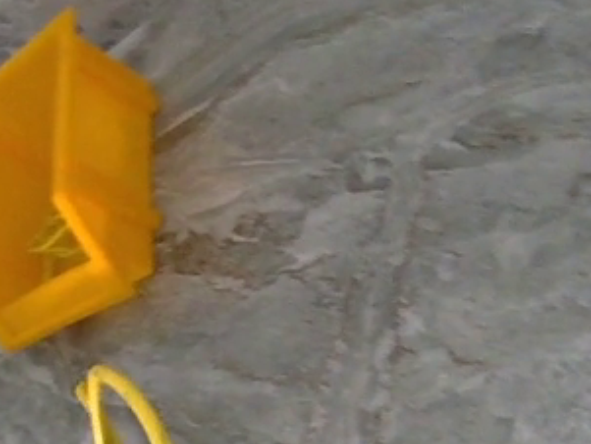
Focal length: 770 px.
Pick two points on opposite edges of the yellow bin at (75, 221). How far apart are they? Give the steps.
Actual size ≈ 19.7 cm
Opposite edges: (44, 335), (71, 10)
Size in pixels = sqrt((71 - 44)^2 + (335 - 10)^2) = 326 px
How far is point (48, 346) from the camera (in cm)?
51.9
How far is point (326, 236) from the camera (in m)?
0.376
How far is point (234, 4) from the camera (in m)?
0.483
